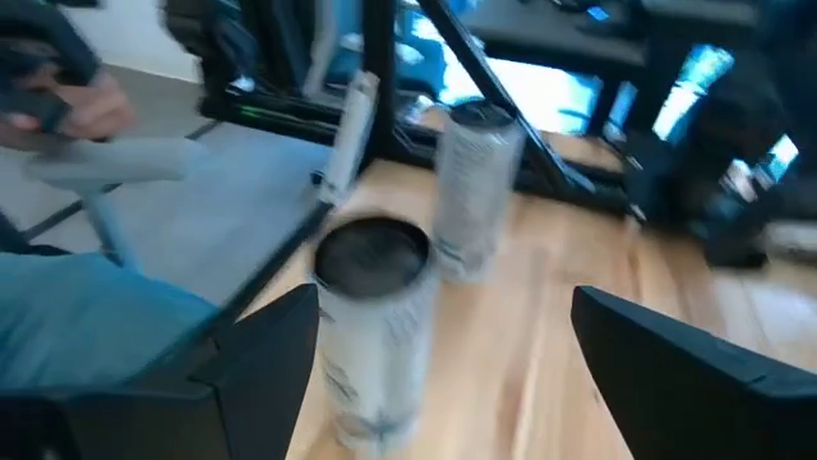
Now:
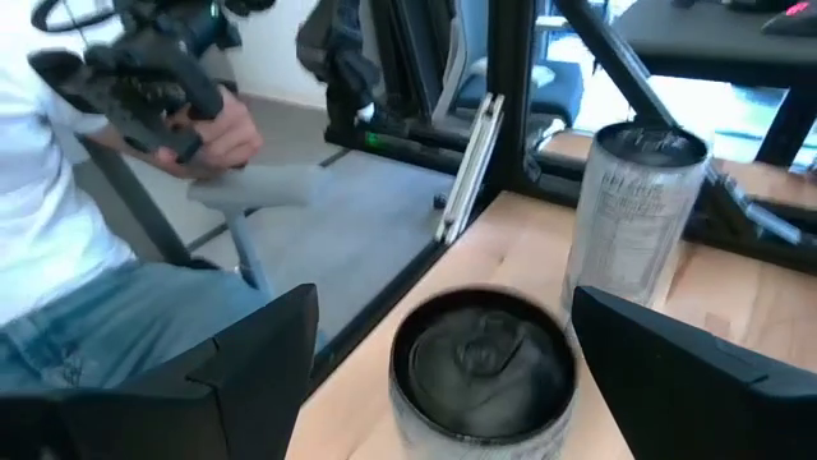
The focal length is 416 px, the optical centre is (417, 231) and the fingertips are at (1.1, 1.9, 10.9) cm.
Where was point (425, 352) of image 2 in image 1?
[337, 259]
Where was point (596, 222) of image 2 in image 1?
[452, 178]
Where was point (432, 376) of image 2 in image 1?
[343, 271]
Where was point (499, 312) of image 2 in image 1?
[383, 229]
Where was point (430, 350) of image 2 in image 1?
[340, 258]
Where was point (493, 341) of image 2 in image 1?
[380, 247]
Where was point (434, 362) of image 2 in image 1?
[344, 263]
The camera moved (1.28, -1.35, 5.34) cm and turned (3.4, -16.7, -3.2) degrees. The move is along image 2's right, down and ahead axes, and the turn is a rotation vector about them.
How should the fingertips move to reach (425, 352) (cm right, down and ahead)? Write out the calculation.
Match in image 1: (337, 259)
Lens distortion: small
With the camera's turn undone = (337, 259) rotated by (-3.4, 16.7, 3.2) degrees = (457, 282)
Disparity in y = 282 - 352 = -70 px
Pixels from centre = 282 - 231 = 51 px
Depth = (focal length × move down - pixels from centre × move ahead) / disparity = (416 × (-1.35) - 51 × 5.34) / (-70) = (-561.6 - 272.34) / (-70) = -833.94 / (-70) = 11.9 cm
Right of the camera = (x - centre x) × depth / focal length = (425 - 417) × 11.9 / 416 = 0.2 cm
Down from the camera = (y - centre y) × depth / focal length = (352 - 231) × 11.9 / 416 = 3.5 cm
Offset = (right, down, depth) - fingertips = (0.2, 3.5, 11.9) - (1.1, 1.9, 10.9) = (-0.9, 1.6, 1.0) cm
Between the fingers? no
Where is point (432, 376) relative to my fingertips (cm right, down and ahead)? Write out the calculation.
Match in image 1: (343, 271)
Lens distortion: small
With the camera's turn undone = (343, 271) rotated by (-3.4, 16.7, 3.2) degrees = (462, 295)
Disparity in y = 295 - 376 = -81 px
Pixels from centre = 295 - 231 = 64 px
Depth = (focal length × move down - pixels from centre × move ahead) / disparity = (416 × (-1.35) - 64 × 5.34) / (-81) = (-561.6 - 341.76) / (-81) = -903.36 / (-81) = 11.2 cm
Right of the camera = (x - centre x) × depth / focal length = (432 - 417) × 11.2 / 416 = 0.4 cm
Down from the camera = (y - centre y) × depth / focal length = (376 - 231) × 11.2 / 416 = 3.9 cm
Offset = (right, down, depth) - fingertips = (0.4, 3.9, 11.2) - (1.1, 1.9, 10.9) = (-0.7, 2.0, 0.3) cm
Between the fingers? no
